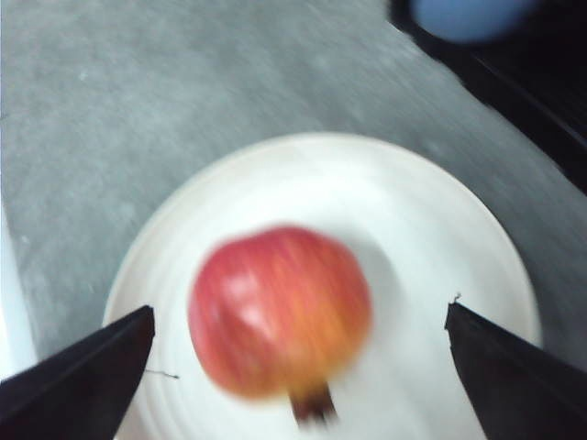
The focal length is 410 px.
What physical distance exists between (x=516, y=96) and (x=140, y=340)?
213mm

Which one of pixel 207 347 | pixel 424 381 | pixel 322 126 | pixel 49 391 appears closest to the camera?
pixel 49 391

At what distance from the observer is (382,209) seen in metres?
0.228

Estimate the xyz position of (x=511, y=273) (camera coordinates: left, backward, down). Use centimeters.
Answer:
(-10.0, -19.9, 2.6)

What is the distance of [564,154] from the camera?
210mm

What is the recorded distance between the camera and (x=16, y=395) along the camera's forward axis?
7.2 cm

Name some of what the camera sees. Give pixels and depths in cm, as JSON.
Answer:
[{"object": "plate", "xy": [440, 238], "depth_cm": 21.6}]

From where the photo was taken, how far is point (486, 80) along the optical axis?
0.230 m

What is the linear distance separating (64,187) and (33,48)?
0.157m

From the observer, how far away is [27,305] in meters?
0.253

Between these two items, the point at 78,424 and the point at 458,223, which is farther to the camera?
the point at 458,223

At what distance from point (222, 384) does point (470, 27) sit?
0.658 feet

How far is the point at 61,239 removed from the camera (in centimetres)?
26.7

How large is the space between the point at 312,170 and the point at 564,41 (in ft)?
0.505

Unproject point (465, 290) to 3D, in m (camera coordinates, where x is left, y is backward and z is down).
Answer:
(-0.080, -0.203, 0.035)

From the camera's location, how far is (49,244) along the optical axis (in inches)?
10.54

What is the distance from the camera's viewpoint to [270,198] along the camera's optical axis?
0.245 metres

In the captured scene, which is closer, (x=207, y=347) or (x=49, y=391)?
(x=49, y=391)
